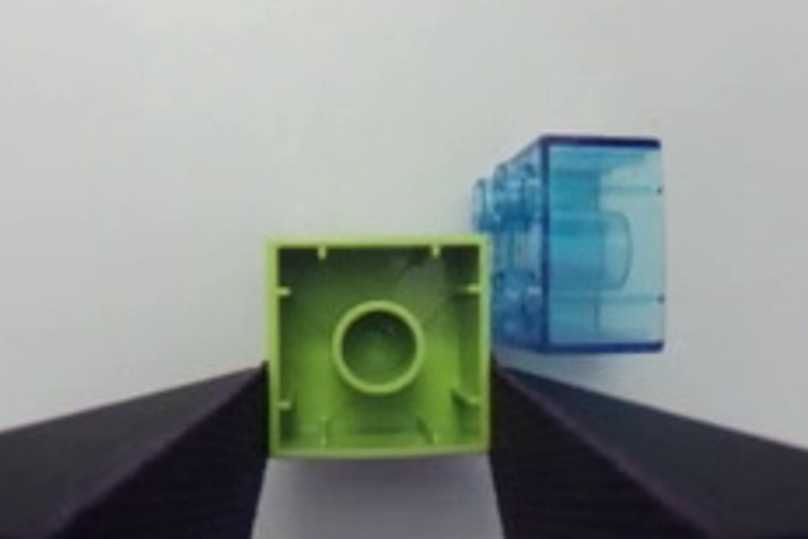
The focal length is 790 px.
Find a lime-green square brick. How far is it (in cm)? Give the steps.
Position in the image: (376, 299)
Opposite edges: (271, 348), (487, 348)
Span in pixels = 487 - 271 = 216 px
Actual span: about 3.1 cm
Distance = focal length * actual span / span in pixels = 790 * 3.1 / 216 = 11.3 cm
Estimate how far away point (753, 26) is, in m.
0.151
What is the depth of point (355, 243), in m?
0.107
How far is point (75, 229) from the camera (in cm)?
13.4
